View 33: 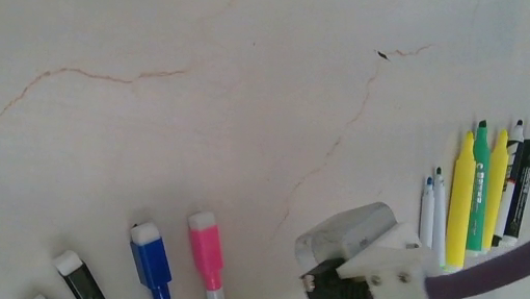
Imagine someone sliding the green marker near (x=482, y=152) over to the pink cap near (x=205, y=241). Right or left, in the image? left
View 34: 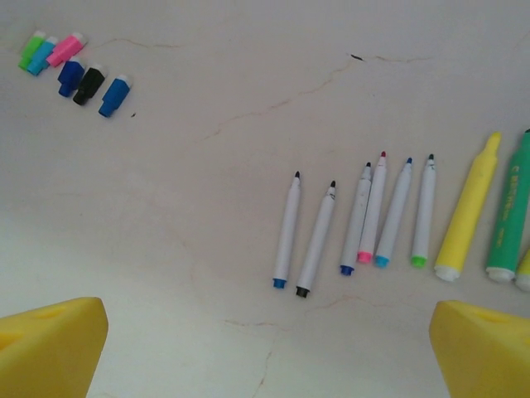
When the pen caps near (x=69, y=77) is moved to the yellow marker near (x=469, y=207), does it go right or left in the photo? right
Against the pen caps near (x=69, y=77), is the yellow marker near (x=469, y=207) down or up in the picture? down
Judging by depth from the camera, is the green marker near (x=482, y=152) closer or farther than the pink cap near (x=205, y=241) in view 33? farther
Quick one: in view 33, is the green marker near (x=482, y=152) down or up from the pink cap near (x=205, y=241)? up
